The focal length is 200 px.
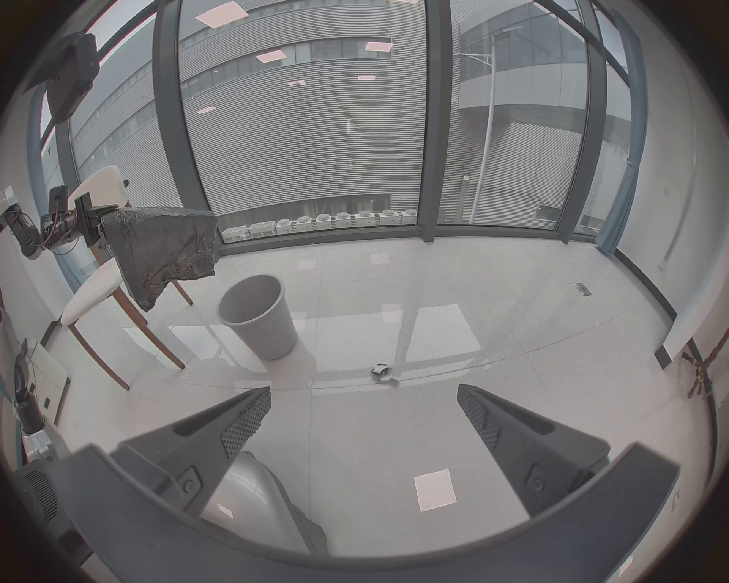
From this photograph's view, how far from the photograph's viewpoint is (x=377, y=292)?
0.46 meters

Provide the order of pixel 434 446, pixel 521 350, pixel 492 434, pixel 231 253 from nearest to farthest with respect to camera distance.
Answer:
1. pixel 492 434
2. pixel 434 446
3. pixel 521 350
4. pixel 231 253

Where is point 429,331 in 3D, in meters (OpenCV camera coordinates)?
(0.128, 0.074, 0.370)

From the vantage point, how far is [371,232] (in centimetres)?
62.9

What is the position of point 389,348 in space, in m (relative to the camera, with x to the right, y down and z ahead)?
(0.046, 0.098, 0.349)

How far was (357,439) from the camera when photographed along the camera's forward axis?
0.783 ft

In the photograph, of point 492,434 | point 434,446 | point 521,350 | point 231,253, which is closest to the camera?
point 492,434

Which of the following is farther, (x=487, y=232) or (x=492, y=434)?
(x=487, y=232)

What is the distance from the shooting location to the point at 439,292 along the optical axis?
450mm

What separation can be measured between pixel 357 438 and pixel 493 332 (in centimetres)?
32.6

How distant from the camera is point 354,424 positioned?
0.837ft

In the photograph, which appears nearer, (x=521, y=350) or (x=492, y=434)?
(x=492, y=434)

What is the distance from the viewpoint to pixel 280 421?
0.26m

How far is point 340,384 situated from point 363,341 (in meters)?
0.09

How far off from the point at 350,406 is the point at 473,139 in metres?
0.78

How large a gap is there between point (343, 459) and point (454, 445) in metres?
0.16

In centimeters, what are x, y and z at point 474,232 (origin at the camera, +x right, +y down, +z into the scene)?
(40.2, -22.5, 64.4)

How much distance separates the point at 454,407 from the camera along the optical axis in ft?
0.86

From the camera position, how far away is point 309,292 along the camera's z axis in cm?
46.9

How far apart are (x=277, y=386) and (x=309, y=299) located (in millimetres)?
208

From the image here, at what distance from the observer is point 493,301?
1.379 feet

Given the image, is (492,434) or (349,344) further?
(349,344)

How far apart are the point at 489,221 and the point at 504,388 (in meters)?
0.64
